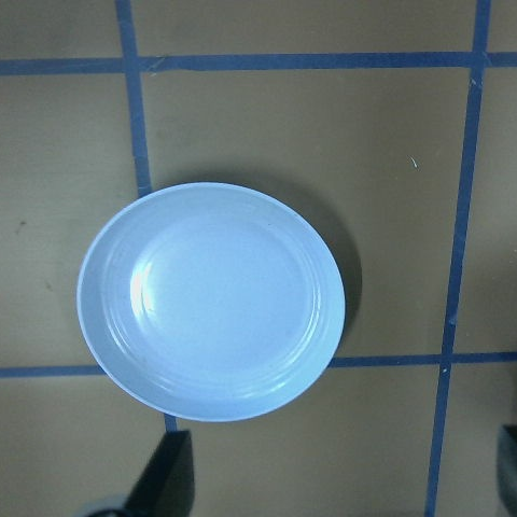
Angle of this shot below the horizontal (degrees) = 69
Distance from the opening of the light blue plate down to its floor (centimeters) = 1.9
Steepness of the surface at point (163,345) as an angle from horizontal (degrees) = 2
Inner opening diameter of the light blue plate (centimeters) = 19.5
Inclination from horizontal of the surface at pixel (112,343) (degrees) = 43
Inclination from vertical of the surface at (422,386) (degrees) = 90
